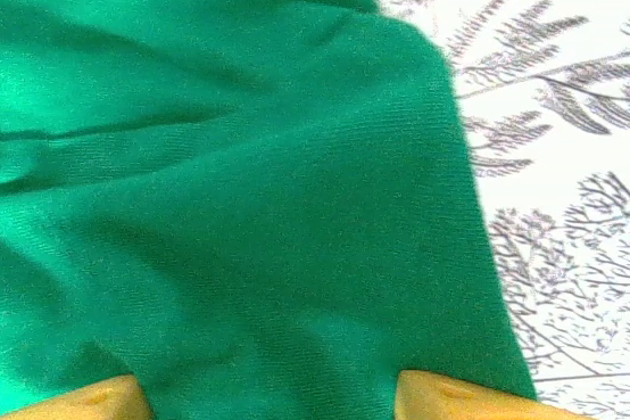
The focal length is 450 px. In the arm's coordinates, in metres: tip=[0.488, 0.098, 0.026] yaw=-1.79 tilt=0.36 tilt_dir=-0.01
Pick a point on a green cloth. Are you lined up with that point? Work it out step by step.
Green cloth: at (187, 172)
Where the gripper would land: (275, 391)
Gap right in the picture ≈ -0.017 m
Gap up in the picture ≈ 0.046 m
Picture right, in the arm's axes = (cos(yaw), sin(yaw)) = (cos(-1.79), sin(-1.79)) = (-0.217, -0.976)
Picture up, in the arm's axes = (-sin(yaw), cos(yaw)) = (0.976, -0.217)
Move = gap right × picture right + gap up × picture up = -0.017 × (-0.217, -0.976) + 0.046 × (0.976, -0.217) = (0.049, 0.007) m
Goal = tip + move = (0.488, 0.098) + (0.049, 0.007) = (0.537, 0.105) m
Distance to move = √(0.049² + 0.007²) = 0.049 m
Lined up (within 0.02 m)? 0.049 ≥ 0.02, so no
